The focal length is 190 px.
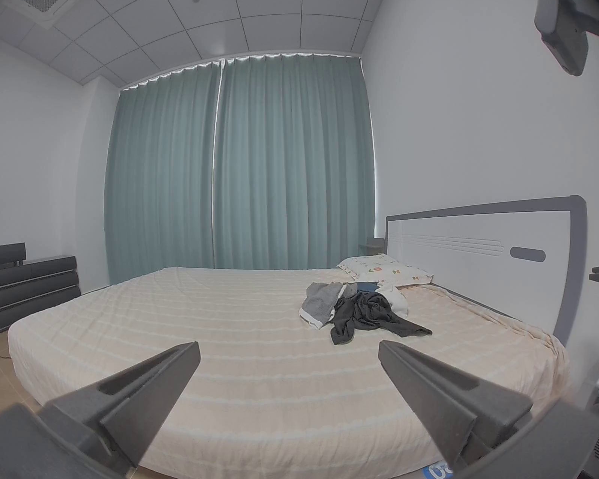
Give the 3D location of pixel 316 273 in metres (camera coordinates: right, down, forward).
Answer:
(0.138, 0.266, 1.533)

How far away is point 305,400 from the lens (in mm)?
319

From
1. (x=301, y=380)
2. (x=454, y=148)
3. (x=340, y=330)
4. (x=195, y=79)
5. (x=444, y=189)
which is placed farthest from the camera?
(x=195, y=79)

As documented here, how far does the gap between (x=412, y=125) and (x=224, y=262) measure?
2.082m

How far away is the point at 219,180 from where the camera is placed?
1919mm

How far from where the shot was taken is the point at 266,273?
5.081 ft

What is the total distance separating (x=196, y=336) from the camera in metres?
0.533

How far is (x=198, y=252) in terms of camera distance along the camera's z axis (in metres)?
1.947

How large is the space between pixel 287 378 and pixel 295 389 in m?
0.039

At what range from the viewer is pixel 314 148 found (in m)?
1.944

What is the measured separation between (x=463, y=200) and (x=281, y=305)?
1.030 m

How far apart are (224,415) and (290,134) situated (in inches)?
86.42

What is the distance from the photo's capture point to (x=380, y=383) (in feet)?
1.166

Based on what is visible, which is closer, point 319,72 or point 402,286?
point 402,286

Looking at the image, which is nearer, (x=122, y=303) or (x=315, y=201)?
(x=122, y=303)

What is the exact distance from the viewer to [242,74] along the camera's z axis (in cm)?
185.3

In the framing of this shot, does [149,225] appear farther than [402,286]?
Yes

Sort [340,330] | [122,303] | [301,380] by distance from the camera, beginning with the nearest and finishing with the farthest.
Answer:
[301,380] → [340,330] → [122,303]

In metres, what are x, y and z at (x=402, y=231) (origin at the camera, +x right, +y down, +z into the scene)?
(0.786, -0.067, 1.408)

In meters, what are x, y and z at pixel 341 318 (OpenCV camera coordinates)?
(0.149, 0.272, 0.643)

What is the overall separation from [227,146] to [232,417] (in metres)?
2.206

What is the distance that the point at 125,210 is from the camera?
1885 millimetres

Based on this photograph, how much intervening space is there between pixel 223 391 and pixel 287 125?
221.7 centimetres
